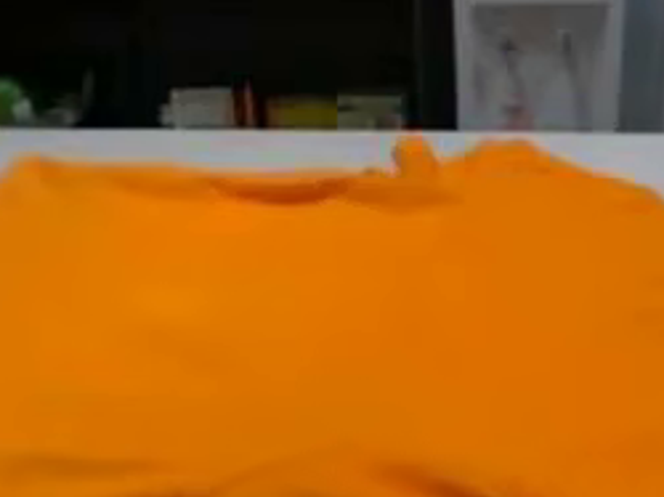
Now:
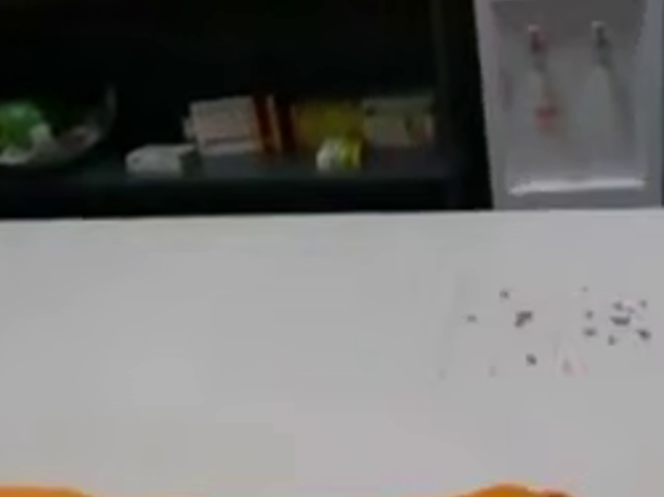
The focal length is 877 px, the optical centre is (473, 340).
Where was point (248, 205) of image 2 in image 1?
hidden
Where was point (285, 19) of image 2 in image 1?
[267, 17]
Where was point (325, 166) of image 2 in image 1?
hidden
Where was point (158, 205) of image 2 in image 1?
hidden
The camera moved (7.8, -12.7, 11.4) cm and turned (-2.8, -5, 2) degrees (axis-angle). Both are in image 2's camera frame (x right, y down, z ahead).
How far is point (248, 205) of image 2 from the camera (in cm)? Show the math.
Same point in image 1: hidden, so can't triangulate
Depth by eye: about 177.2 cm
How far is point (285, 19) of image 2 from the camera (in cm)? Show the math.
Same point in image 1: (267, 17)
Lens distortion: small
With the camera's turn undone = (267, 17) rotated by (2.8, 5, -2) degrees = (331, -20)
Shift in x = 331 - 285 = 46 px
Pixels from centre = 331 - 473 = -142 px
Depth = (focal length * move right - pixels from centre * move ahead) / shift = (877 * 7.8 - (-142) * 11.4) / 46 = (6840.6 - (-1618.8)) / 46 = 8459.4 / 46 = 183.9 cm
